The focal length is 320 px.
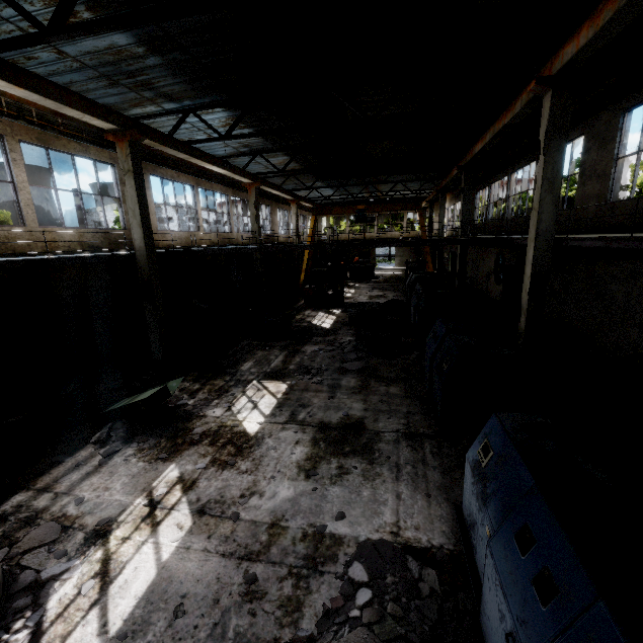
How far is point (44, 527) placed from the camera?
16.7 feet

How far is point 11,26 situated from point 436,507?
14.1m

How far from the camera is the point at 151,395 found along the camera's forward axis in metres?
7.52

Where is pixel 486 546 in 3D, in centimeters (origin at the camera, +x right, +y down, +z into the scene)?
(174, 238, 343)

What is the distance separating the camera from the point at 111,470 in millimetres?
6354

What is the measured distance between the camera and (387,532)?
15.7 ft

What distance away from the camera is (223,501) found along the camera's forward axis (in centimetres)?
547

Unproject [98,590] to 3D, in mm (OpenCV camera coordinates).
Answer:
(-2832, 3420, 4119)

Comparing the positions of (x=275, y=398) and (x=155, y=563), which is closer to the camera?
(x=155, y=563)

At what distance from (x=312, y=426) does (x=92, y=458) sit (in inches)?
183

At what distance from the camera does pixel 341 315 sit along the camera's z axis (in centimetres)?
1856

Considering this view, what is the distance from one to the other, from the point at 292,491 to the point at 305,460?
2.76 ft

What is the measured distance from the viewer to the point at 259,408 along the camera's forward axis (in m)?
8.49

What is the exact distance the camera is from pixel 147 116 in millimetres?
13392

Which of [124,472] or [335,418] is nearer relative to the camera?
[124,472]

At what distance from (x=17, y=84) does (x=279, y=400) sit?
31.2 ft

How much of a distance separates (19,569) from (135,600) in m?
1.89

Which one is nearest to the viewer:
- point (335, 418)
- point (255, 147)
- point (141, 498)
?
point (141, 498)

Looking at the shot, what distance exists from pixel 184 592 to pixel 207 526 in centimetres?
98

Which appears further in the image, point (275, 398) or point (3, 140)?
point (3, 140)

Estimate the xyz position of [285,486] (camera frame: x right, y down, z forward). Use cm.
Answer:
(-65, 293, 575)

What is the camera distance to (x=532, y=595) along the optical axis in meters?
2.64

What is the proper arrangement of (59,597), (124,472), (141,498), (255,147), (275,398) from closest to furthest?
1. (59,597)
2. (141,498)
3. (124,472)
4. (275,398)
5. (255,147)
